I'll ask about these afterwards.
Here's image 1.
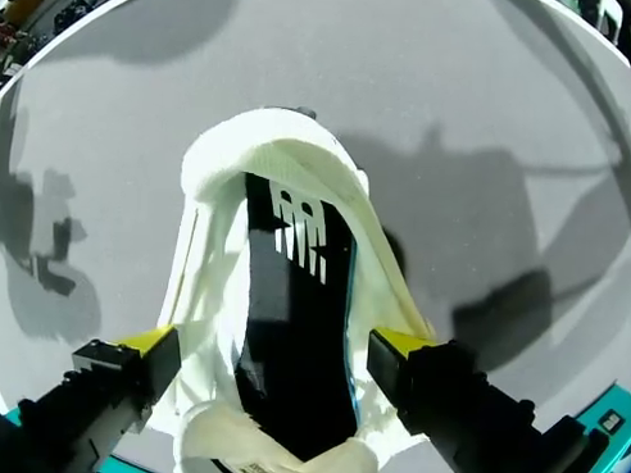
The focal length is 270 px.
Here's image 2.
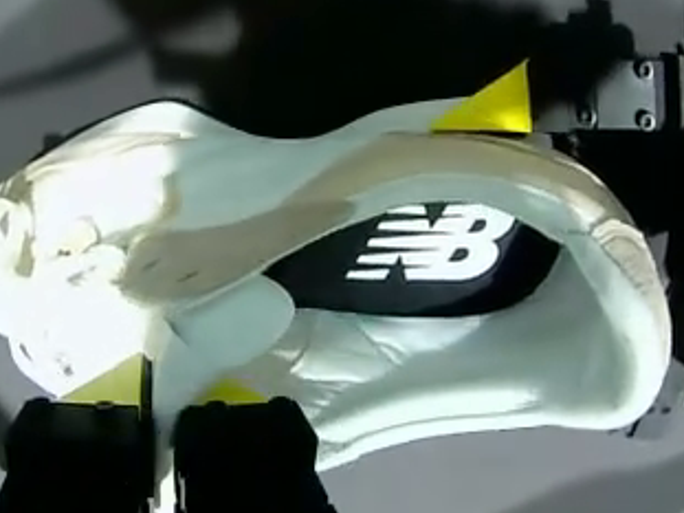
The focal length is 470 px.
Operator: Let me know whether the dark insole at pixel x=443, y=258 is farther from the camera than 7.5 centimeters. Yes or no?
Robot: yes
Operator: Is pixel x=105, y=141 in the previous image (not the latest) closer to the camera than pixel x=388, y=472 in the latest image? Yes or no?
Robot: yes
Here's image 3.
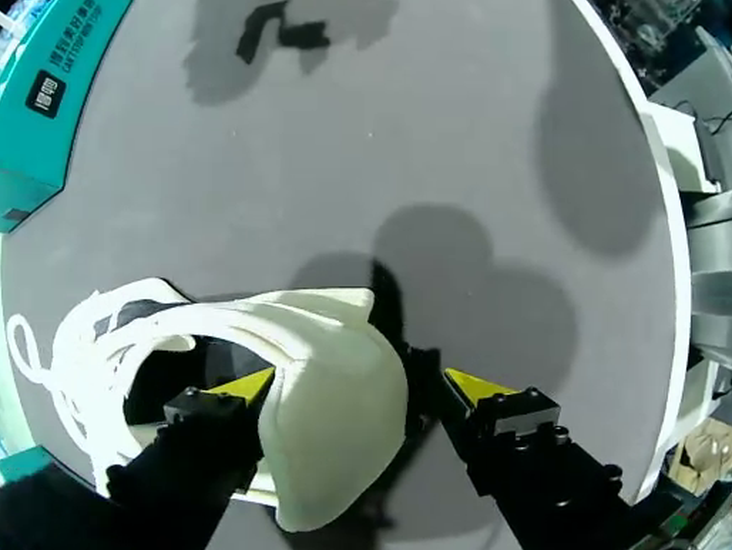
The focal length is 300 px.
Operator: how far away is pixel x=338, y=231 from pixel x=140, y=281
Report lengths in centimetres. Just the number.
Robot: 16.2
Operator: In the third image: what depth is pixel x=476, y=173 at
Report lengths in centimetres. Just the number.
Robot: 17.4
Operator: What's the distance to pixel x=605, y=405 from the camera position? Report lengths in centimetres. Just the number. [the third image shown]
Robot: 16.3
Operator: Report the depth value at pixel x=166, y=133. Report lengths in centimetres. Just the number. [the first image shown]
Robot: 18.3
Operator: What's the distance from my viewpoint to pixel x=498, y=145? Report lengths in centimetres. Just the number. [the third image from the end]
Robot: 17.6
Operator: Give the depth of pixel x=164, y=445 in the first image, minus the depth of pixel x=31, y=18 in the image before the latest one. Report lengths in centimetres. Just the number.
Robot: 3.1
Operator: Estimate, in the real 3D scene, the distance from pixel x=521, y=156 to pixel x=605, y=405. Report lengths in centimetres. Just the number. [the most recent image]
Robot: 20.1
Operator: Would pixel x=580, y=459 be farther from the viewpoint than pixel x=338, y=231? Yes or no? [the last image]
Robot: no
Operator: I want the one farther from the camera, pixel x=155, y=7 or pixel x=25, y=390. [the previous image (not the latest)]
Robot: pixel x=25, y=390
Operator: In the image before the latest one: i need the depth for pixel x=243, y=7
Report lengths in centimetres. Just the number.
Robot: 16.5
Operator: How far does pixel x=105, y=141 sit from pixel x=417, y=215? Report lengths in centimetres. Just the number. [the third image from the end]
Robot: 27.3
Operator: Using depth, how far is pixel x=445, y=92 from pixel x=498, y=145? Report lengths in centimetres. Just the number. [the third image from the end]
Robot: 6.0
